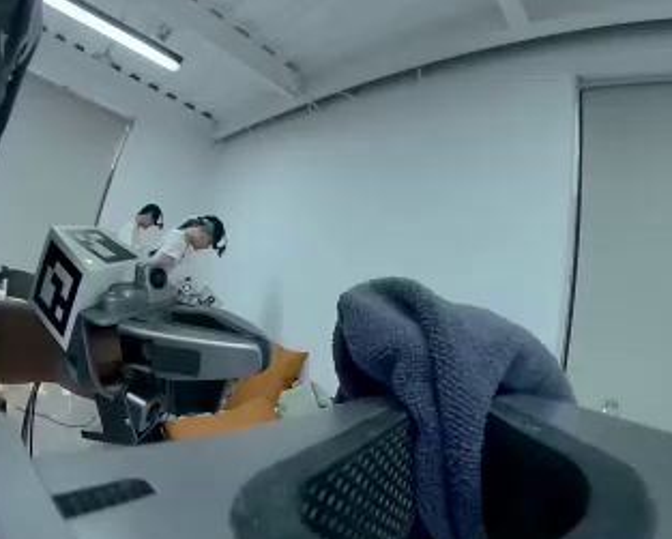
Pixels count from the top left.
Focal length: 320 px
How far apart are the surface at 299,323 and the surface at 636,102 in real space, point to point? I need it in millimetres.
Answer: Around 2440 millimetres.
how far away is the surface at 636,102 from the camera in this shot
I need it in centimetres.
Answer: Around 93.7 centimetres.
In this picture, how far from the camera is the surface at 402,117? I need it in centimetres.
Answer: Around 192.4 centimetres.
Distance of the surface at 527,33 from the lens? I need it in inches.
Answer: Around 46.3 inches.
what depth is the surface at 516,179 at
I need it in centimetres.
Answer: Around 129.3 centimetres.
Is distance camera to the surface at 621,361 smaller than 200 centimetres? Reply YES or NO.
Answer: YES.
